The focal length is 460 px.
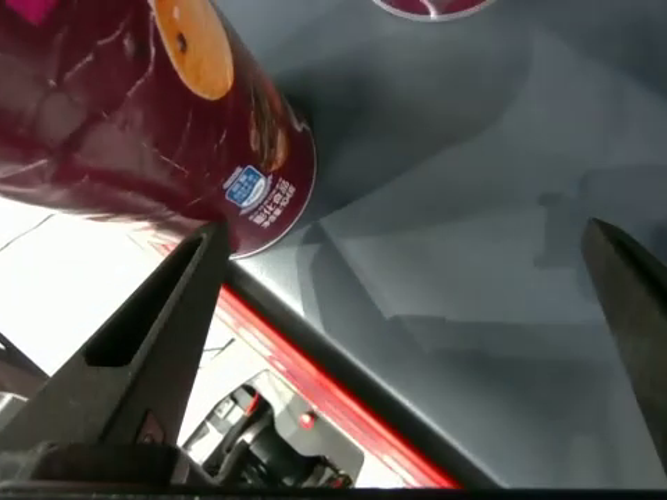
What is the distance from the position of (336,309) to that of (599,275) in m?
0.081

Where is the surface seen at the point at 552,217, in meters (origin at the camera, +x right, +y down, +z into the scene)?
(0.072, -0.011, 0.145)

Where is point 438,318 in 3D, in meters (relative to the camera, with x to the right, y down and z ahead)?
(0.035, 0.023, 0.147)

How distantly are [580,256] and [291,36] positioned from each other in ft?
0.433

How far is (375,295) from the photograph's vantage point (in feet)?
0.499

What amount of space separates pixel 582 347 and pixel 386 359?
62 millimetres

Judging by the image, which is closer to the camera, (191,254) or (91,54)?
(91,54)

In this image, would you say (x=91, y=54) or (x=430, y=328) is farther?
(x=430, y=328)

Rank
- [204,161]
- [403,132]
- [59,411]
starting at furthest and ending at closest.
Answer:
[403,132]
[204,161]
[59,411]

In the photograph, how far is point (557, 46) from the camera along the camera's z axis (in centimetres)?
15.3

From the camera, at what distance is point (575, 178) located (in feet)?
0.476

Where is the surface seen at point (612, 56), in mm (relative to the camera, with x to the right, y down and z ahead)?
(96, -67, 148)

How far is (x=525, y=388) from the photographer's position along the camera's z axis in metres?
0.138

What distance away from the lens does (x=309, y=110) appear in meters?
0.168

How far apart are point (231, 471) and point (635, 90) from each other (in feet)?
3.151

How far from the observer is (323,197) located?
6.34 inches

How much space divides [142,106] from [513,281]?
116 millimetres

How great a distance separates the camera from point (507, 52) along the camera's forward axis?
6.15 inches

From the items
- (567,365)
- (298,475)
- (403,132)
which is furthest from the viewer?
(298,475)

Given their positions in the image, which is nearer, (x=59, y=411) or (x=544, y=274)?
(x=59, y=411)

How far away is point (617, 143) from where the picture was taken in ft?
0.472

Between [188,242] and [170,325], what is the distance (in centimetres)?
2.8

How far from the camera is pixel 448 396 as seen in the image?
0.142m
